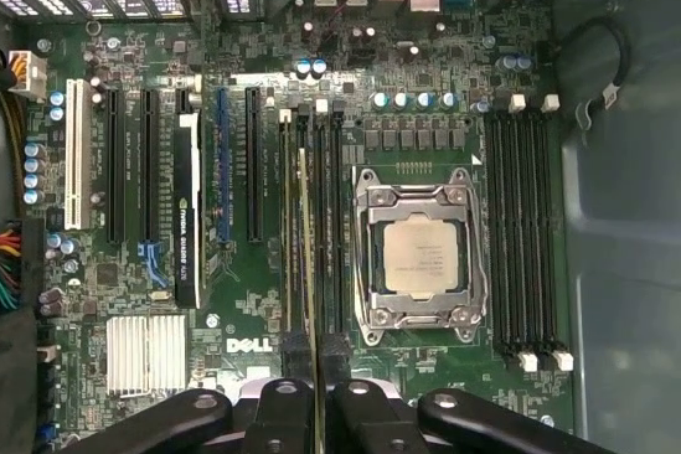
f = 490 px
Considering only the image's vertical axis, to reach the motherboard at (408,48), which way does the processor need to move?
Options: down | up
up
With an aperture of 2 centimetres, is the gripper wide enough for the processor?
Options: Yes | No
No
